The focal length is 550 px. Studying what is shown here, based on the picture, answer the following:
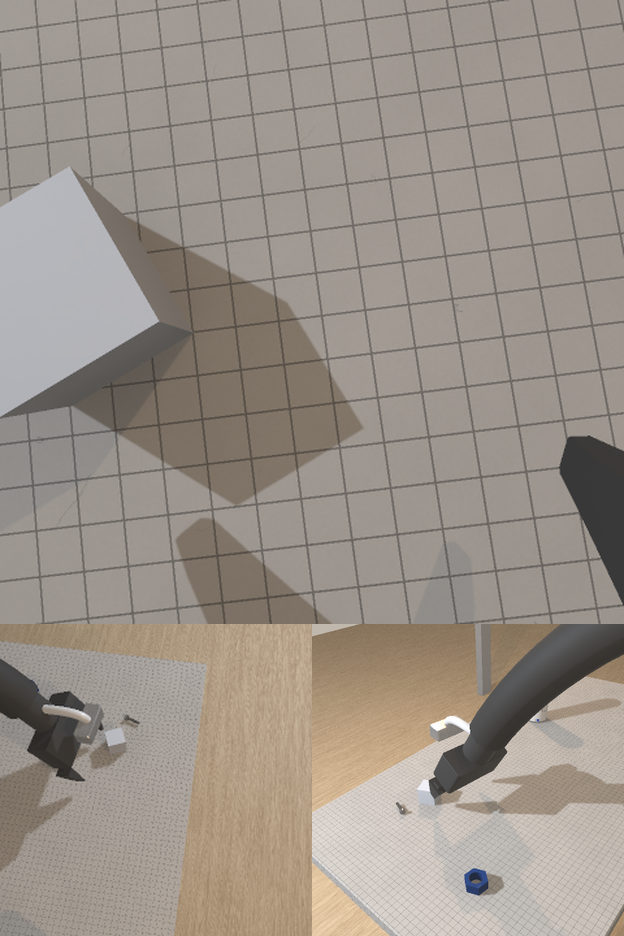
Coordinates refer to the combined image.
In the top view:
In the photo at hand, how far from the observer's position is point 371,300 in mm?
129

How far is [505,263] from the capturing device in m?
0.131

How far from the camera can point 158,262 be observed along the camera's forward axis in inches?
5.05

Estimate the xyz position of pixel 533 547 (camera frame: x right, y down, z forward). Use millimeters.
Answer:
(48, 51, 125)

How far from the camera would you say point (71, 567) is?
12.1cm

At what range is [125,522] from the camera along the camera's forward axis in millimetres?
122

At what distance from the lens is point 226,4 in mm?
135

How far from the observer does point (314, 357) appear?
12.7 centimetres

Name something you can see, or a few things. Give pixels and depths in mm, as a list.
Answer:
- block [51,298]: 94 mm

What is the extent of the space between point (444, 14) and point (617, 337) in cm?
8.6

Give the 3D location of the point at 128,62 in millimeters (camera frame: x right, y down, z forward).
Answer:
(-45, -61, 133)

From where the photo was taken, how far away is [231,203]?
0.130m

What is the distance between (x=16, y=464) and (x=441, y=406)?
9.8 cm

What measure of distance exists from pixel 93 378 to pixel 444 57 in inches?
4.32

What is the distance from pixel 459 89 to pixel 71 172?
0.301ft
